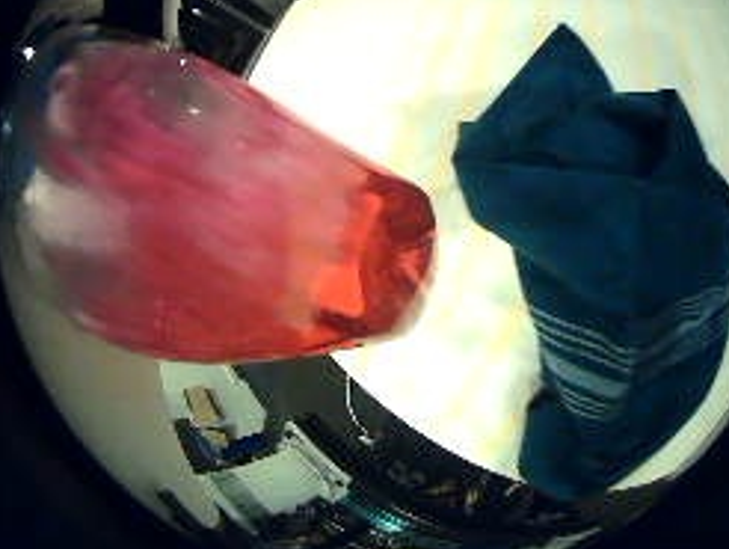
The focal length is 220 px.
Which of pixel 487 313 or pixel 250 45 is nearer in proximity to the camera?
pixel 487 313

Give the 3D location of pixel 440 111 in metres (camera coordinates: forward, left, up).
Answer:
(0.205, -0.088, 0.187)

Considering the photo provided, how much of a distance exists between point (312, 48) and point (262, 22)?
9.392 feet

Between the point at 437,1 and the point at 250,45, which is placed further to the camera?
the point at 250,45

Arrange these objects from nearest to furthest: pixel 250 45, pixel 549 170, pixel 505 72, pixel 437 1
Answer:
pixel 549 170 < pixel 505 72 < pixel 437 1 < pixel 250 45

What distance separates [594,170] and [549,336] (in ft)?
0.426

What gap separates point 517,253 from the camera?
0.163 metres

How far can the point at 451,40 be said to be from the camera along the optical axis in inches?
6.84

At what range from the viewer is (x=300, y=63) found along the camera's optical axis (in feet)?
1.390

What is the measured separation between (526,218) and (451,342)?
156 mm

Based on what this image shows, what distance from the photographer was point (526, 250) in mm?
132

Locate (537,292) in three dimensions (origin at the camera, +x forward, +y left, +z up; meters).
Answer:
(0.143, -0.125, -0.024)

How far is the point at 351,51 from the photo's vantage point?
298mm

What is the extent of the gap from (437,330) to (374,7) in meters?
0.626

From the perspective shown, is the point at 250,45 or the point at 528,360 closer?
the point at 528,360

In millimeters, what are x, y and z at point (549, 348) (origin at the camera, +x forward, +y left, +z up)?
(138, -130, -68)

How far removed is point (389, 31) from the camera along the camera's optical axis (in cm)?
23.6

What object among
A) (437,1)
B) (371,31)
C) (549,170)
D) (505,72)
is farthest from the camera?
(371,31)

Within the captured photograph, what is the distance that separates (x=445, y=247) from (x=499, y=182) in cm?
10.8

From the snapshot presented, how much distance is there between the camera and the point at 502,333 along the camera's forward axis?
0.648 ft

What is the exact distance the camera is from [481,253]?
0.661 ft

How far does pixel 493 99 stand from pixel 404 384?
1.136ft

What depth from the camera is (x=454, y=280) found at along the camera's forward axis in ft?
0.730
